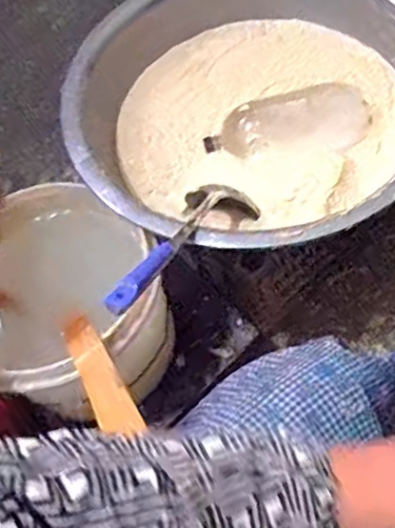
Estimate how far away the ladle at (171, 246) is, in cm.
71.0
